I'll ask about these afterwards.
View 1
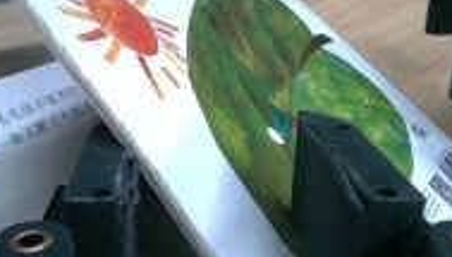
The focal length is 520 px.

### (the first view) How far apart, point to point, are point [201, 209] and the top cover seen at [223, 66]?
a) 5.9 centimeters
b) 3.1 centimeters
a

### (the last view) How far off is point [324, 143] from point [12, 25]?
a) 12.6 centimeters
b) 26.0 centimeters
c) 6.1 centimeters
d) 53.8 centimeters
a

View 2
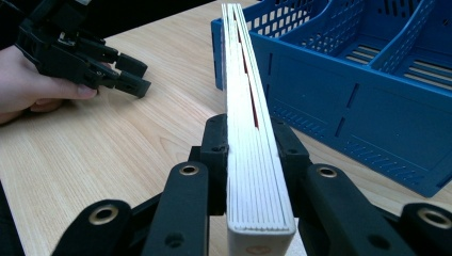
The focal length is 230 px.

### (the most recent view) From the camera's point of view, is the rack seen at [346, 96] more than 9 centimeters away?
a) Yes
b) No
a

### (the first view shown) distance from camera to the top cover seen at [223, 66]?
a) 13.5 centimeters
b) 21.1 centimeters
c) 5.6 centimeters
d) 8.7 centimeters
a

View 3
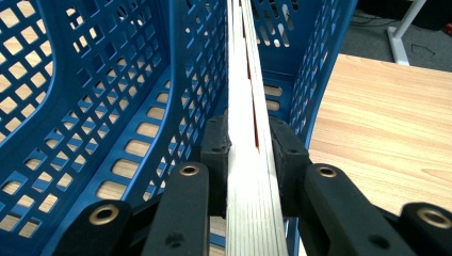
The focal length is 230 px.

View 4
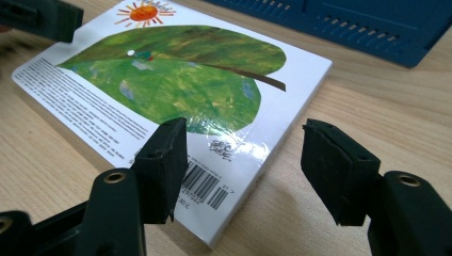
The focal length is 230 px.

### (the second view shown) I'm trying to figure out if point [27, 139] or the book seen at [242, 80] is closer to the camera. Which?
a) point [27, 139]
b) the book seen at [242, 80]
b

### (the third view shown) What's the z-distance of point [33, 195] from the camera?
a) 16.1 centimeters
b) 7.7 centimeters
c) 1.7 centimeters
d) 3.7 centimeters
a

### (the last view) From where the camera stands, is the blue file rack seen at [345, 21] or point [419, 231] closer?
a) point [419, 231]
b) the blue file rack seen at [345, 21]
a

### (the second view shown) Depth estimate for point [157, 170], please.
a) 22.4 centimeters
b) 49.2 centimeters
a

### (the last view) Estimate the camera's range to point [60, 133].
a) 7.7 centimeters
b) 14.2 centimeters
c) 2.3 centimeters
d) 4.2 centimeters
b

